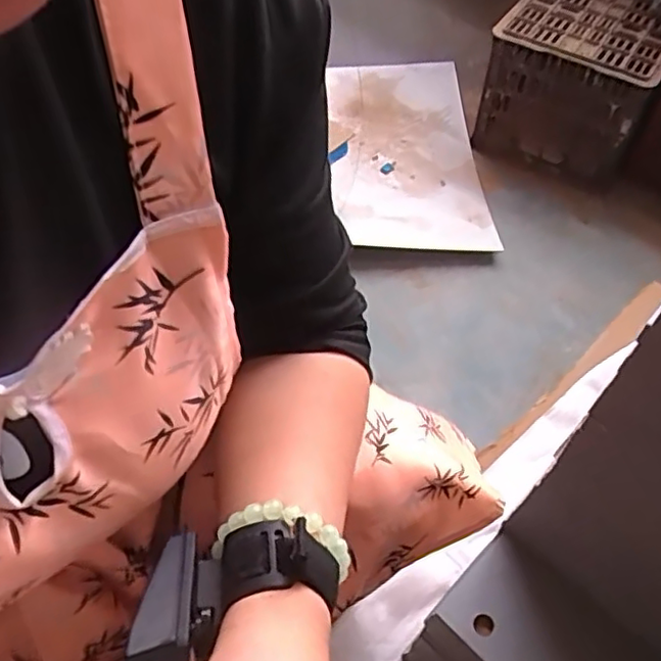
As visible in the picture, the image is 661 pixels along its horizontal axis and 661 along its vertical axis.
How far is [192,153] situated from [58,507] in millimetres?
157

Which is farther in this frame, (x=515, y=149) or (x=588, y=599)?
(x=515, y=149)

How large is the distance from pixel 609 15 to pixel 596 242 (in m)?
0.410

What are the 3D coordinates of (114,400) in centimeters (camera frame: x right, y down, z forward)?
(-8.9, 2.9, 27.1)

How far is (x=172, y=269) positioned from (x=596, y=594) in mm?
375

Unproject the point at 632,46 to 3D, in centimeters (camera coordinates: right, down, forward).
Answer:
(51.8, -48.6, 107.5)

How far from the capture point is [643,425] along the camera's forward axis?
0.973 feet

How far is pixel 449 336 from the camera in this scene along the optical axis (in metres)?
1.037

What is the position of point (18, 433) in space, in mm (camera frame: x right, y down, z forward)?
(-118, 39, 251)

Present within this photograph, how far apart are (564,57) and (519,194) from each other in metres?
0.250

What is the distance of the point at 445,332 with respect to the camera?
104.1 centimetres

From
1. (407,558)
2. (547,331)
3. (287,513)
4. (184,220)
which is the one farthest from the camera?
(547,331)

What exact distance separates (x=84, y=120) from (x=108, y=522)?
0.176m

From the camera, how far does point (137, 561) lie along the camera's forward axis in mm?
425

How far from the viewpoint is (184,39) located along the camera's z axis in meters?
0.242

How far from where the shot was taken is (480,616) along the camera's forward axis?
0.439 m

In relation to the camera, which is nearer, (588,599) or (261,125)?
(261,125)

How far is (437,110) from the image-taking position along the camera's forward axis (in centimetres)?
133.6

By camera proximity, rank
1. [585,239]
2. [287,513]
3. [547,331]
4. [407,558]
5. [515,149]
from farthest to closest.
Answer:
1. [515,149]
2. [585,239]
3. [547,331]
4. [407,558]
5. [287,513]

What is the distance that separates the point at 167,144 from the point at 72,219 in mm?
45

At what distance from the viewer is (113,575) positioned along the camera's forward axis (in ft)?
1.386

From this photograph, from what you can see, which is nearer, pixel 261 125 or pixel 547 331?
pixel 261 125

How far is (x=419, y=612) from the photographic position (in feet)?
2.090
